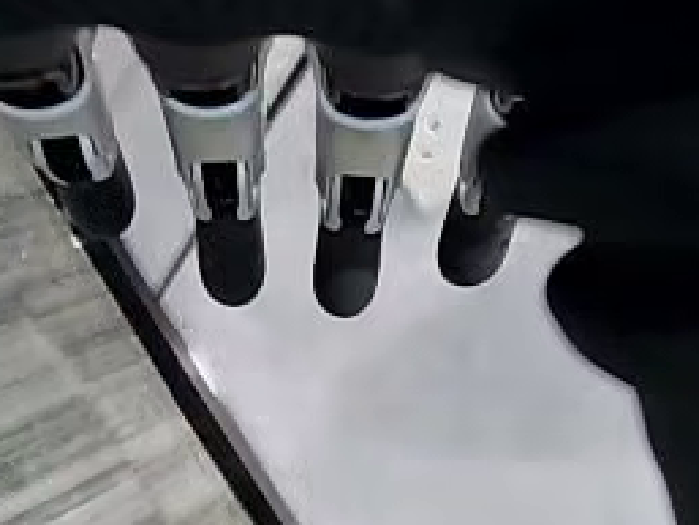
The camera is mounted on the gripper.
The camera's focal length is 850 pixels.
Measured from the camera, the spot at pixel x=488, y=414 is 45 centimeters away.
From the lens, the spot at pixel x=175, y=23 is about 8 centimeters away.
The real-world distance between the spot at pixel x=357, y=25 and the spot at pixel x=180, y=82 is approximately 6 centimeters.
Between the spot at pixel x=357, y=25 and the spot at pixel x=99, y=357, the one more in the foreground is the spot at pixel x=357, y=25.
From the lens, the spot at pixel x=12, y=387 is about 62 centimeters away.
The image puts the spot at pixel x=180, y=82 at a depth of 13 centimeters.
